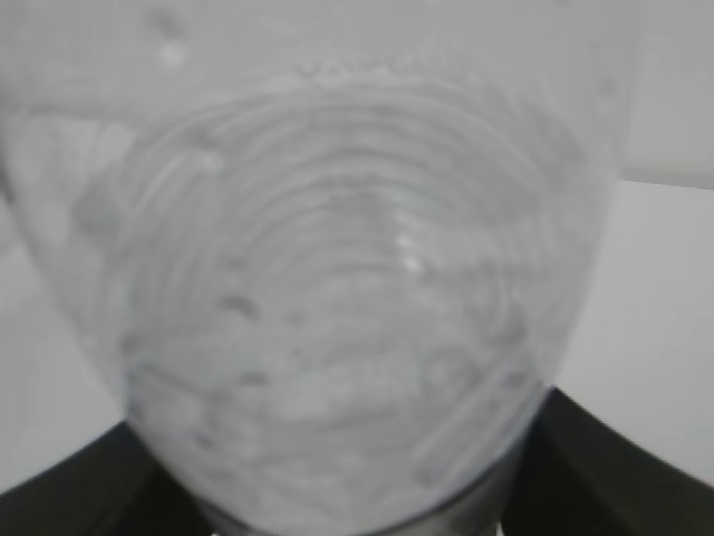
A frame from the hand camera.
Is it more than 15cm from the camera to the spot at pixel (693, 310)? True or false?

true

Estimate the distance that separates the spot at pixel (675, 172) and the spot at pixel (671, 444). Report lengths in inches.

9.0in

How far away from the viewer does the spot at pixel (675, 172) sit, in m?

0.392m

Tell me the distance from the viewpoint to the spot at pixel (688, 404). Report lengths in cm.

24.9cm

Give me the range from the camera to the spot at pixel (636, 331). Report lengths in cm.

28.7cm

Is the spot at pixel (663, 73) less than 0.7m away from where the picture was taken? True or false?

true

